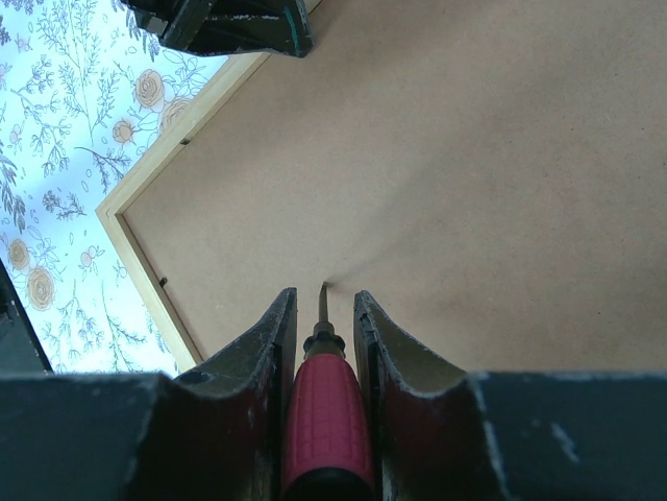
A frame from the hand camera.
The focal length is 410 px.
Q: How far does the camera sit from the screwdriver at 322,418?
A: 9.2 cm or so.
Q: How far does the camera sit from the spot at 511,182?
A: 19.9 cm or so.
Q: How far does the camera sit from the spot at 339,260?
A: 23.5 cm or so.
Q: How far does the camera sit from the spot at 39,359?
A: 35.4 cm or so.
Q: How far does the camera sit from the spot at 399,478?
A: 6.8 cm or so.
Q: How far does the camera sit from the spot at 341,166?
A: 23.2 cm or so.
